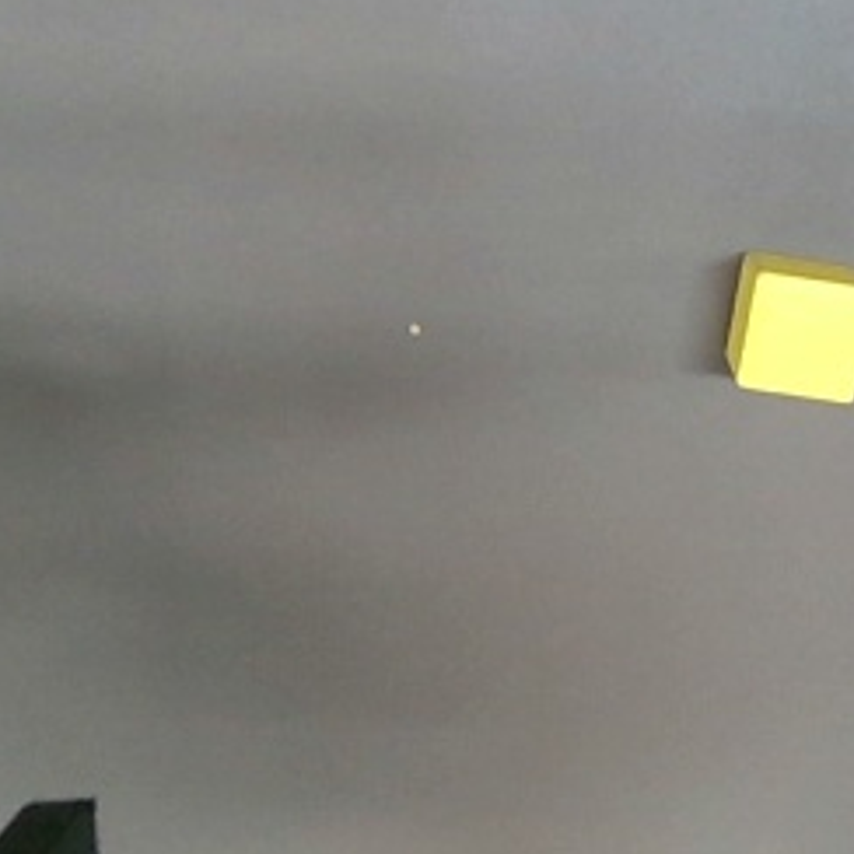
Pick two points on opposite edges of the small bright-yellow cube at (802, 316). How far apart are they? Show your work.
Actual size ≈ 5.4 cm
Opposite edges: (789, 393), (812, 265)
Size in pixels = sqrt((812 - 789)^2 + (393 - 265)^2) = 130 px
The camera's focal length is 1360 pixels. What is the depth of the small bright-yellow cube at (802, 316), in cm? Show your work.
Depth = focal length * actual size / size in pixels = 1360 * 5.4 / 130 = 56.5 cm
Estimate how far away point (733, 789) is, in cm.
65.7
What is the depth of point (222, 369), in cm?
60.9
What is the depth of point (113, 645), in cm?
64.2
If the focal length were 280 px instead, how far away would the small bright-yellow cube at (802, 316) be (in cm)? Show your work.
Depth = focal length * actual size / size in pixels = 280 * 5.4 / 130 = 11.6 cm
